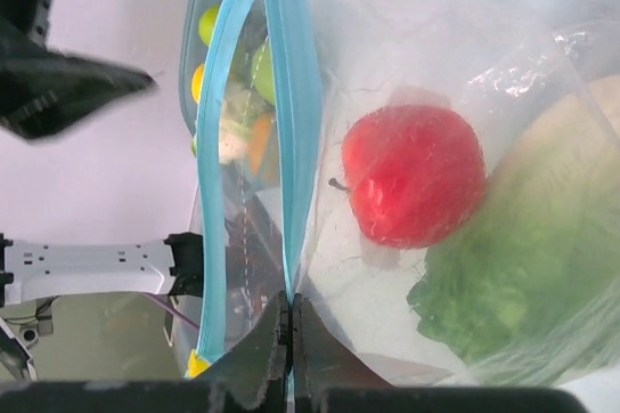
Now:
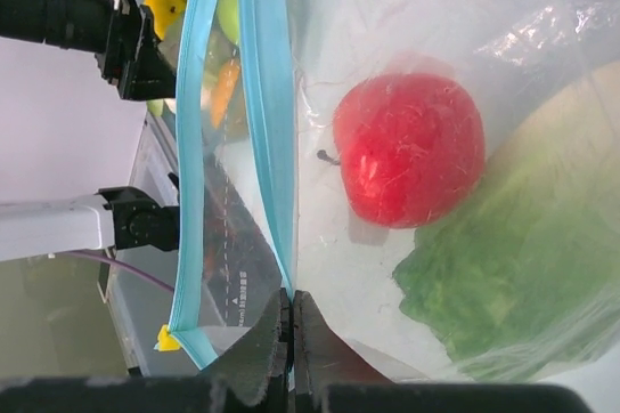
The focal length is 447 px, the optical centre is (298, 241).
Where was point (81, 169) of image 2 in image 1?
[147, 222]
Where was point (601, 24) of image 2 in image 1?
[582, 51]
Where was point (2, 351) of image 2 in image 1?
hidden
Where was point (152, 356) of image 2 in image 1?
hidden
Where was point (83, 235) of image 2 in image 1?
[146, 277]
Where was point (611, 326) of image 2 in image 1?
out of view
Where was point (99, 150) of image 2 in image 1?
[162, 204]
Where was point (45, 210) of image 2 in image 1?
[112, 257]
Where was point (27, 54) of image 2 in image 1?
[101, 126]
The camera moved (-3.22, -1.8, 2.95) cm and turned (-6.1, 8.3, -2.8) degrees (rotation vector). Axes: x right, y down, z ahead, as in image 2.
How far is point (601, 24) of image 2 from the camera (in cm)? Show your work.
Same point in image 1: (582, 51)
Lens distortion: small
Without the rotation = (582, 51) rotated by (6.1, -8.3, 2.8) degrees = (519, 22)
Disparity in x = 519 - 601 = -82 px
Pixels from centre = 519 - 298 = 221 px
Depth = (focal length × move right - pixels from centre × move ahead) / disparity = (447 × (-3.22) - 221 × 2.95) / (-82) = (-1439.34 - 651.95) / (-82) = -2091.29 / (-82) = 25.5 cm
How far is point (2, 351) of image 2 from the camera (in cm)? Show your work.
Same point in image 1: hidden, so can't triangulate
Depth by eye ≈ 162.6 cm
